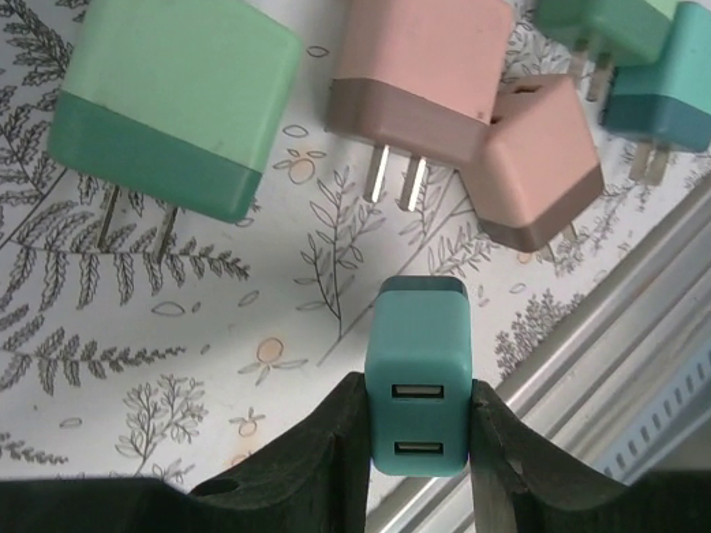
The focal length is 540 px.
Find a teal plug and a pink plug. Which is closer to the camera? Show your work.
Teal plug: at (666, 104), depth ≈ 19.1 cm
Pink plug: at (535, 176), depth ≈ 16.8 cm
Comparison: 16.8 < 19.1
Answer: pink plug
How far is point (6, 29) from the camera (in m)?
0.11
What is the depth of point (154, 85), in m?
0.10
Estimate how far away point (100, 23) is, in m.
0.10
